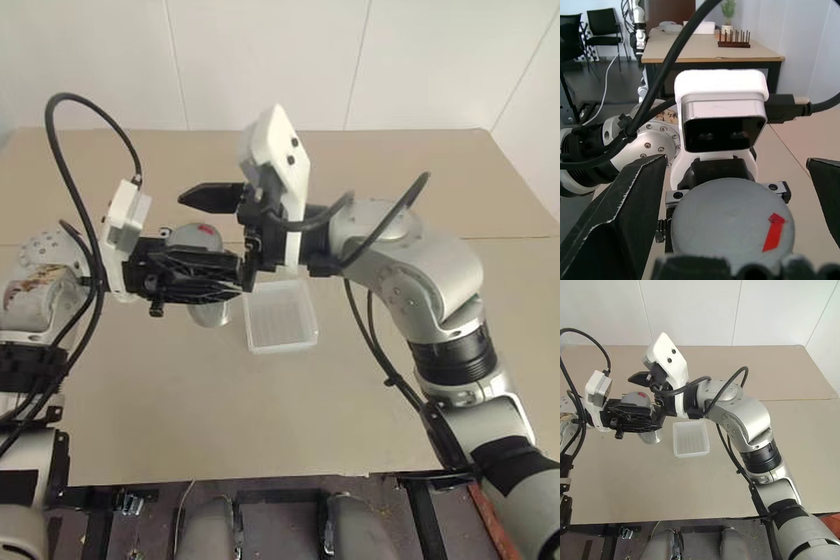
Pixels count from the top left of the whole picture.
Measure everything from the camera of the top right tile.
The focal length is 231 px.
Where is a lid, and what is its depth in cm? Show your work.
Location: (732, 224)
Endpoints: (678, 204), (793, 244)
Apparent span = sqrt((793 - 678)^2 + (244 - 204)^2) = 122 px
True span: about 4.8 cm
Distance = focal length * true span / apparent span = 231 * 4.8 / 122 = 9.1 cm
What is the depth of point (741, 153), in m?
0.149
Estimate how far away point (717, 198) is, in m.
0.098
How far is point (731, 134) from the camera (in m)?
0.117
